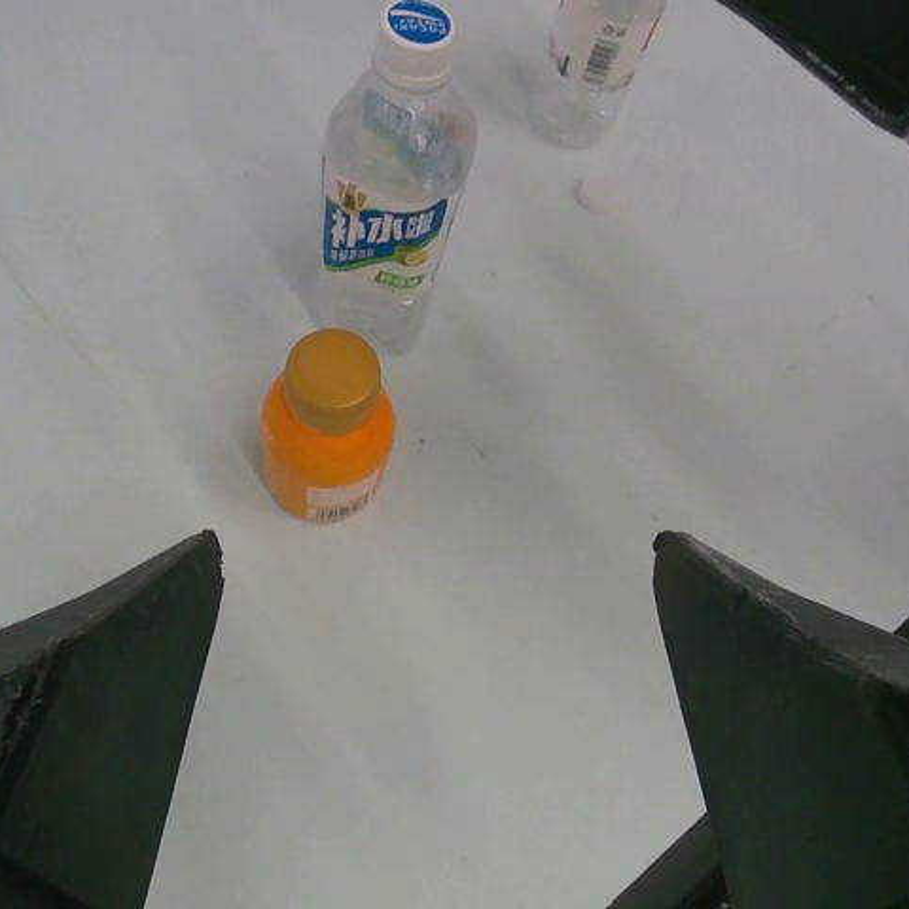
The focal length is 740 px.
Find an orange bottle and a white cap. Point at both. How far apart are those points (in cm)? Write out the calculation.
Orange bottle: pixel (330, 415), depth ≈ 30.8 cm
White cap: pixel (413, 55), depth ≈ 28.3 cm
Difference across the image ≈ 14.2 cm
Depth difference = 30.8 − 28.3 = 2.5 cm
Total distance = √(difference across the image² + depth difference²) = √(14.2² + 2.5²) = 14.4 cm
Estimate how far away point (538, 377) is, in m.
0.465
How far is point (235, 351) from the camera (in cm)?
43.4
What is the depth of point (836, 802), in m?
0.081
